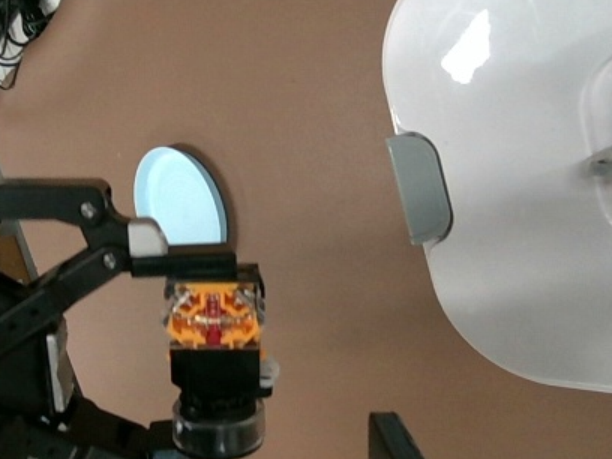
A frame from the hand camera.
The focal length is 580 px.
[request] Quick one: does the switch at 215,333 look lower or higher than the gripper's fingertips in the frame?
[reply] In the frame, the switch at 215,333 appears higher than the gripper's fingertips.
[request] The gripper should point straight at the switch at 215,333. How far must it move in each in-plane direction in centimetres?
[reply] Correction is 0.4 centimetres right and 1.3 centimetres up.
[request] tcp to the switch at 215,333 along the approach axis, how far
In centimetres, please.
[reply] 4.0 centimetres or so.
